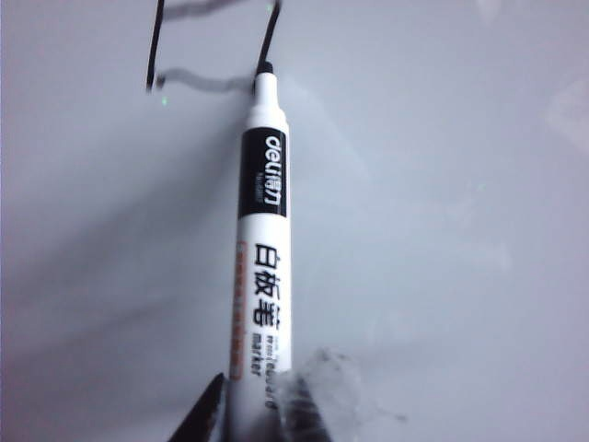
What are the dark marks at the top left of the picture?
Black drawn lines
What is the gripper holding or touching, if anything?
The gripper is holding a whiteboard marker.
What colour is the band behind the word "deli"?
Black
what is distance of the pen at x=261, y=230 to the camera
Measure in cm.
10.8 cm
